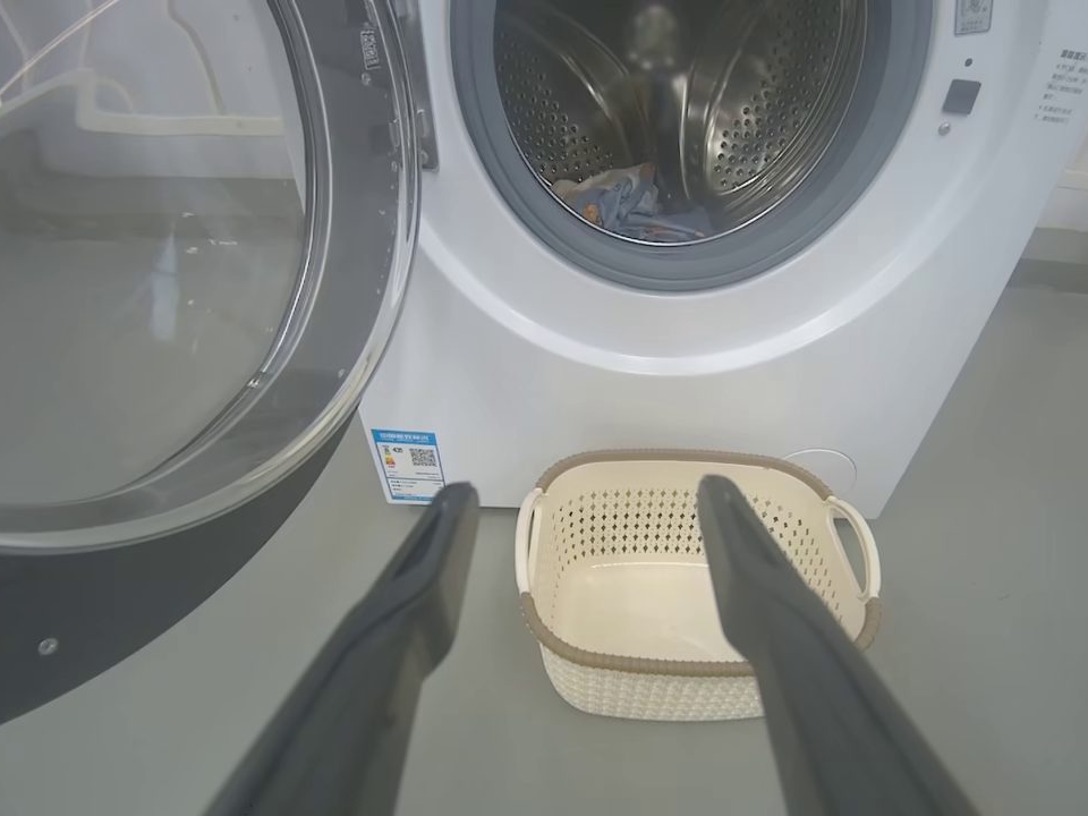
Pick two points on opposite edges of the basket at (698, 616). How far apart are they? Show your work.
Real size ≈ 22.7 cm
Endpoints: (698, 452), (698, 720)
Apparent size = 720 − 452 = 268 px
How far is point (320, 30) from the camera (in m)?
0.251
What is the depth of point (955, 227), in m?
0.411
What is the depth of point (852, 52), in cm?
38.9
